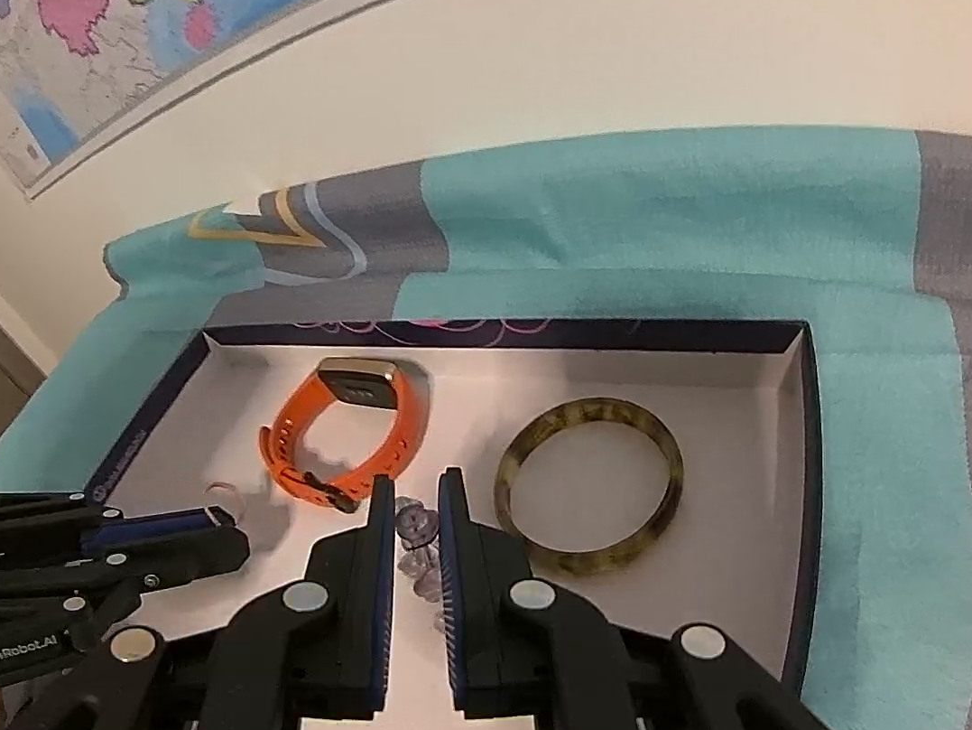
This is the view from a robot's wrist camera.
Prompt: With the gripper opened to 16 centimetres, will the orange watch at (341,379) fit between the fingers?
Response: yes

Prompt: Along the viewing direction, how far away is the orange watch at (341,379)? Spell it out.
Response: twenty-four centimetres

